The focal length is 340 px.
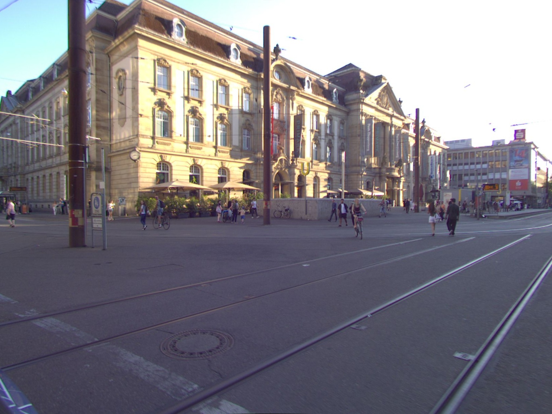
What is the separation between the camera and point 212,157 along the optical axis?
38.1 metres

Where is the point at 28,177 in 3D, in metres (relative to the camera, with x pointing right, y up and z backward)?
(-40.93, 4.81, -56.10)

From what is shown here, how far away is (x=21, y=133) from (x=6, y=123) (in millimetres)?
10784

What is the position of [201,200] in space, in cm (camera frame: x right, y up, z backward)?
(-664, 53, -3068)

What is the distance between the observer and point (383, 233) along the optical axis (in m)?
18.1

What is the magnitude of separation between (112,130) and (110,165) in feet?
11.9

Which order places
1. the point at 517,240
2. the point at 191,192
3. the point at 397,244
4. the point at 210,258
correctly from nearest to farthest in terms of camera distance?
the point at 210,258 < the point at 397,244 < the point at 517,240 < the point at 191,192

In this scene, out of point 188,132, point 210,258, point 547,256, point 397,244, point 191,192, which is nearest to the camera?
point 210,258

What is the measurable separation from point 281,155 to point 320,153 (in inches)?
424

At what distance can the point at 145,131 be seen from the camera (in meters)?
32.6

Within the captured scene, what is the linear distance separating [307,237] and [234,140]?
1079 inches

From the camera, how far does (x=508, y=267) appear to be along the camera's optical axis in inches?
332

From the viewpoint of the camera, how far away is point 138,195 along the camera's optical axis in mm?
32074

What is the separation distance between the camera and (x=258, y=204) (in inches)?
1261

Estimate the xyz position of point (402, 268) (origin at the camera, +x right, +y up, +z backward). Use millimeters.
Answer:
(3023, -1430, -8303)

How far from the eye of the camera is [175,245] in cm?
1216

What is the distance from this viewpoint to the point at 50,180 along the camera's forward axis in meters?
48.5

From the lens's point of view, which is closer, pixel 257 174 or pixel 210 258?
pixel 210 258

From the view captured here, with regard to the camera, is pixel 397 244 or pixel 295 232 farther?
pixel 295 232

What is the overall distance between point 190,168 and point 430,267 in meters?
31.7

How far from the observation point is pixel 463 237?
16.0 metres

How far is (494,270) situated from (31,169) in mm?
64714

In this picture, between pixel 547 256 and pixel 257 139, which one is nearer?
pixel 547 256
